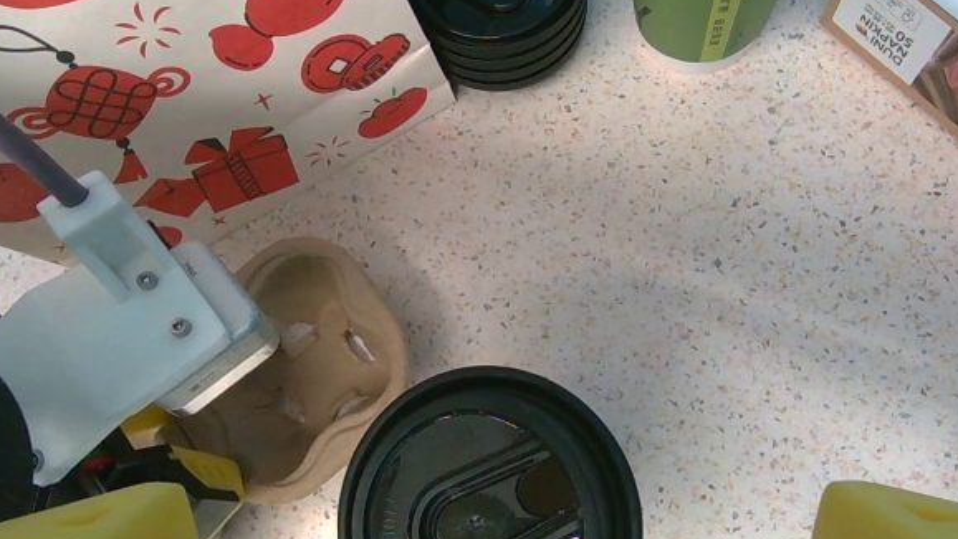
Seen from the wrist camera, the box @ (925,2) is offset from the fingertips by 0.174 m right.
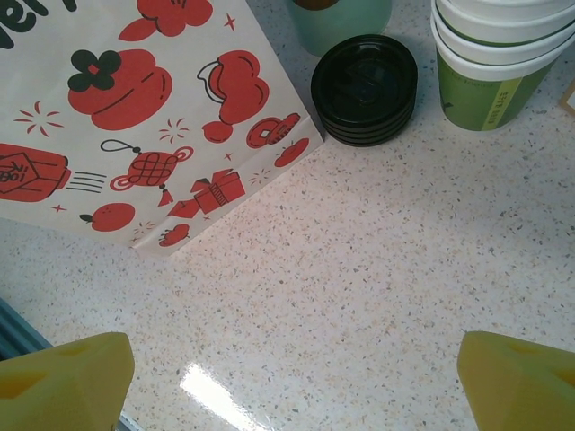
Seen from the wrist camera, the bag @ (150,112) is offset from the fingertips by 0.089 m left.
